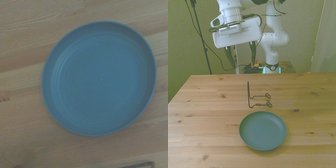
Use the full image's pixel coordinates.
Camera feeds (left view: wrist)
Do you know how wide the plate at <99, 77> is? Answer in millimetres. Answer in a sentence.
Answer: Width-wise, the plate at <99, 77> comes in at 195 millimeters.
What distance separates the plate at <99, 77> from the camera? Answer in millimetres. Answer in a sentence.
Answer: The distance between the lens and the plate at <99, 77> is 406 millimeters.
